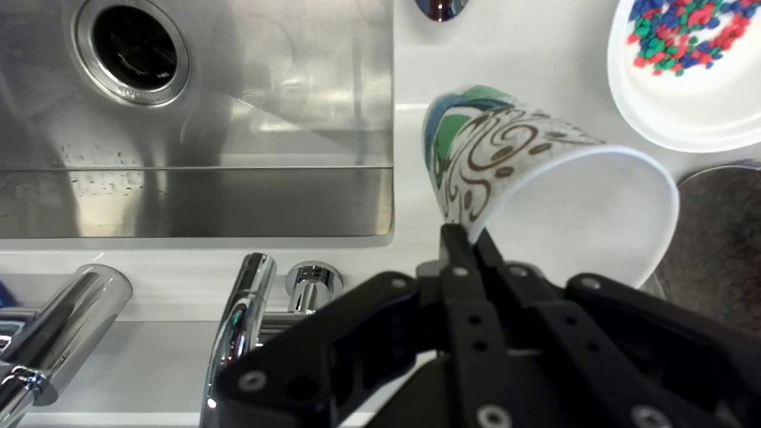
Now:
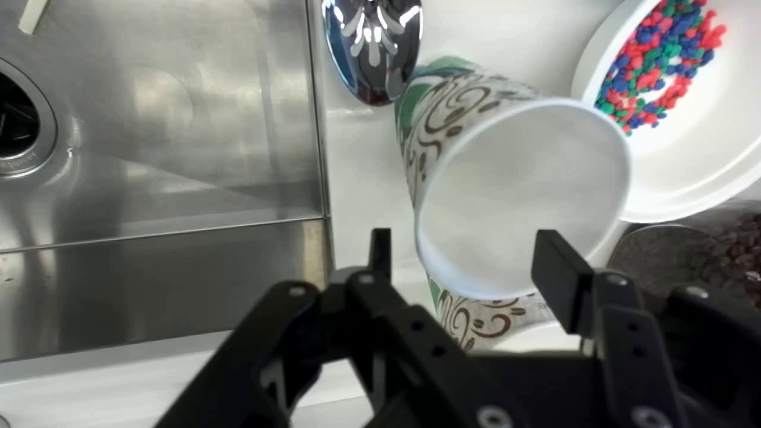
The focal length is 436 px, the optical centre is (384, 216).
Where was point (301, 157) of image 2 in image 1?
[381, 108]
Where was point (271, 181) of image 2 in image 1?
[353, 128]
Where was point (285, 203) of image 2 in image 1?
[363, 150]
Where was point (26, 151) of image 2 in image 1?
[164, 86]
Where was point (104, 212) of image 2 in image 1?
[213, 144]
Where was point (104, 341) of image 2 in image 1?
[206, 234]
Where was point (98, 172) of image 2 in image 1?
[213, 107]
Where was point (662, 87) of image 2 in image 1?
[716, 25]
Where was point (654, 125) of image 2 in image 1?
[708, 65]
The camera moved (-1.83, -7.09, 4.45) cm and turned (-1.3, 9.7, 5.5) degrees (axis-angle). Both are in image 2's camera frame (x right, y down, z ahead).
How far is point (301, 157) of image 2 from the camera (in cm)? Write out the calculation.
Match in image 1: (381, 108)
Lens distortion: small
Without the rotation = (381, 108) rotated by (1.3, -9.7, -5.5) degrees = (295, 100)
Parallax in y = 100 - 157 = -57 px
Pixels from centre = 100 - 216 = -116 px
Depth = (focal length × move down - pixels from centre × move ahead) / parallax = (436 × (-7.09) - (-116) × 4.45) / (-57) = (-3091.24 - (-516.2)) / (-57) = -2575.04 / (-57) = 45.2 cm
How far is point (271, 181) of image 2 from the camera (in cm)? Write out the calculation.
Match in image 1: (353, 128)
Lens distortion: small
Without the rotation = (353, 128) rotated by (1.3, -9.7, -5.5) degrees = (268, 122)
Parallax in y = 122 - 181 = -59 px
Pixels from centre = 122 - 216 = -94 px
Depth = (focal length × move down - pixels from centre × move ahead) / parallax = (436 × (-7.09) - (-94) × 4.45) / (-59) = (-3091.24 - (-418.3)) / (-59) = -2672.94 / (-59) = 45.3 cm
